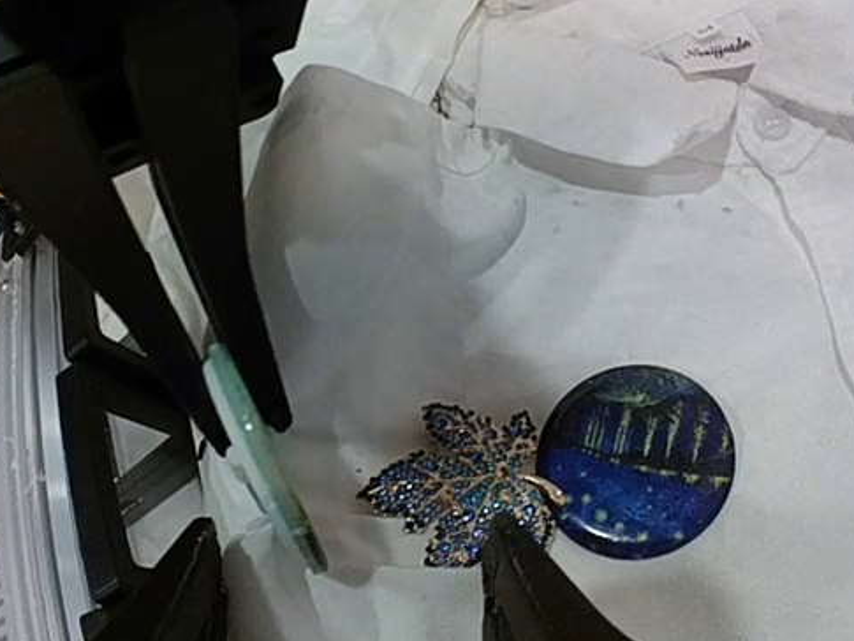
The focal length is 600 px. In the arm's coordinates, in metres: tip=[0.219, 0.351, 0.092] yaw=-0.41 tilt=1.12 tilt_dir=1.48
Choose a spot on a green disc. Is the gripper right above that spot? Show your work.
Green disc: at (280, 502)
Spot straight below the gripper: (392, 548)
Gap right in the image ~ -0.002 m
Gap up in the image ~ 0.006 m
Image right, in the arm's axes = (cos(yaw), sin(yaw)) = (cos(-0.41), sin(-0.41)) = (0.917, -0.399)
Image up, in the arm's axes = (-sin(yaw), cos(yaw)) = (0.399, 0.917)
Move = gap right * image right + gap up * image up = -0.002 * (0.917, -0.399) + 0.006 * (0.399, 0.917) = (0.001, 0.006) m
Goal = tip + move = (0.219, 0.351) + (0.001, 0.006) = (0.220, 0.357) m
Length of the move = sqrt(0.001**2 + 0.006**2) = 0.006 m
Lined up (within 0.02 m)? 0.006 < 0.02, so yes
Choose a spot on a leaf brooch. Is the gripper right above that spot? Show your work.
Leaf brooch: at (465, 481)
Spot straight below the gripper: (392, 548)
Gap right in the image ~ 0.009 m
Gap up in the image ~ 0.015 m
Image right, in the arm's axes = (cos(yaw), sin(yaw)) = (cos(-0.41), sin(-0.41)) = (0.917, -0.399)
Image up, in the arm's axes = (-sin(yaw), cos(yaw)) = (0.399, 0.917)
Move = gap right * image right + gap up * image up = 0.009 * (0.917, -0.399) + 0.015 * (0.399, 0.917) = (0.014, 0.010) m
Goal = tip + move = (0.219, 0.351) + (0.014, 0.010) = (0.233, 0.361) m
Length of the move = sqrt(0.014**2 + 0.010**2) = 0.017 m
Lined up (within 0.02 m)? 0.017 < 0.02, so yes
